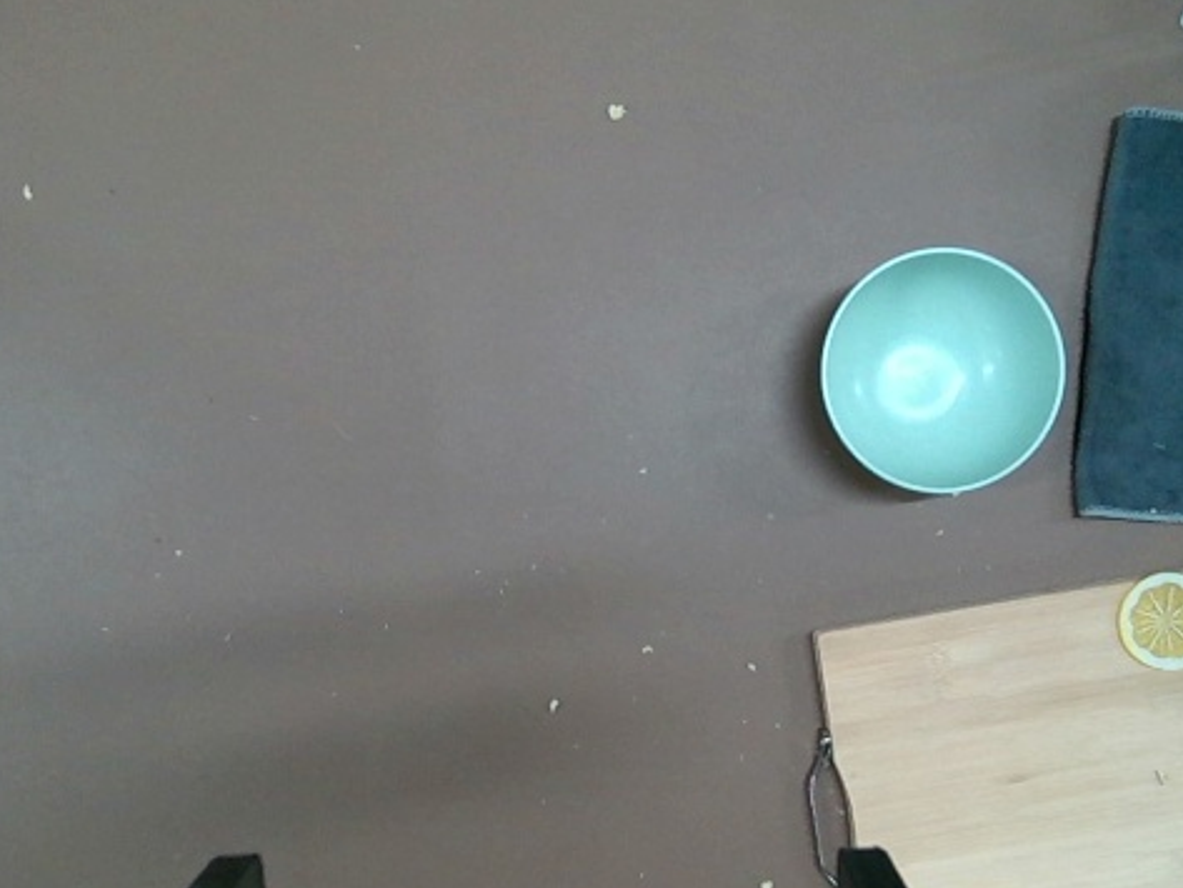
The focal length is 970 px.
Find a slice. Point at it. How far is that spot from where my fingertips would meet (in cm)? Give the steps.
Where the fingertips would meet: pixel (555, 866), depth ~ 16.4 cm
Slice: pixel (1166, 611), depth ~ 56.8 cm
Ahead = object depth - fingertip depth = 56.8 - 16.4 = 40.4 cm
Right of the fingertips ~ 33.5 cm
Down from the fingertips ~ -0.2 cm
Straight-line distance = sqrt(ahead**2 + right**2 + down**2) = sqrt(40.4**2 + 33.5**2 + (-0.2)**2) = 52.5 cm
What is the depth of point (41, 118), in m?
0.578
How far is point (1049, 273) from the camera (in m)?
0.576
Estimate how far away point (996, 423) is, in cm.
55.1
